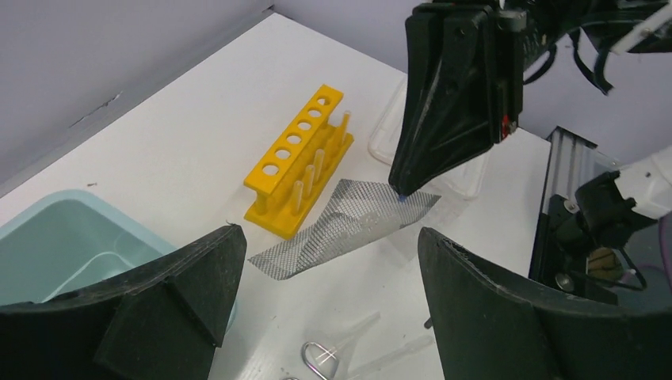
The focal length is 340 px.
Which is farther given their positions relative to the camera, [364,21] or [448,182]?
[364,21]

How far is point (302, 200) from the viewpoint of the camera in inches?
20.52

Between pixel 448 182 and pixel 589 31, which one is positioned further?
pixel 448 182

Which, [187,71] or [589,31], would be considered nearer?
[589,31]

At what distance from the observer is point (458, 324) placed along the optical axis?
9.6 cm

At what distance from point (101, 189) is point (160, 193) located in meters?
0.079

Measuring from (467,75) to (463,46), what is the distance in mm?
18

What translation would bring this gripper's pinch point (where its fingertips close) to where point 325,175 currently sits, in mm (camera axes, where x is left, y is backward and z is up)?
(20, -407, 47)

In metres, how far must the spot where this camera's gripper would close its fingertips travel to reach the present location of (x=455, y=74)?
0.138

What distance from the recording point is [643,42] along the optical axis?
0.249m

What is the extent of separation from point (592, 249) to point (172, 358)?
0.620 meters

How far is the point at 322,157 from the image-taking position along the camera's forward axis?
487 mm

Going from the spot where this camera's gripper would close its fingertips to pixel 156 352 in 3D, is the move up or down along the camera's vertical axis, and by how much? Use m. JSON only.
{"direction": "down", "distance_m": 0.021}

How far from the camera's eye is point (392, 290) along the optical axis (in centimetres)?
48.0

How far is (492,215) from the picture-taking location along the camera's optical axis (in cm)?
58.8

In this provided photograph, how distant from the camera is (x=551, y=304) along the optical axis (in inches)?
2.62

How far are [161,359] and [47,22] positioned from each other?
55.9 cm

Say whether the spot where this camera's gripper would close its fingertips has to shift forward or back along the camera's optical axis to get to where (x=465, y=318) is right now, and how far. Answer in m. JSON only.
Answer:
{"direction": "back", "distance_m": 0.059}

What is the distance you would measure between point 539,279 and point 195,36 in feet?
2.504

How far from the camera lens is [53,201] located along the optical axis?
31.3 centimetres

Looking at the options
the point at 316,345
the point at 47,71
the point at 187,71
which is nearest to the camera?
the point at 316,345

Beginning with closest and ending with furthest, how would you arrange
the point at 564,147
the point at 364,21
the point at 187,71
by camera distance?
the point at 187,71
the point at 564,147
the point at 364,21

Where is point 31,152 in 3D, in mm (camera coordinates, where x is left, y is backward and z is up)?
(451, -496, 61)

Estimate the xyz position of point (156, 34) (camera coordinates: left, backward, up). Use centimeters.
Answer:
(32.4, -59.8, 28.1)

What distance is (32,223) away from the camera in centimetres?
30.5

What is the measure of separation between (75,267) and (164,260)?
368mm

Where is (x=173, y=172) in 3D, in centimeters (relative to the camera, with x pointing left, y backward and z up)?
(25.4, -52.2, 3.2)
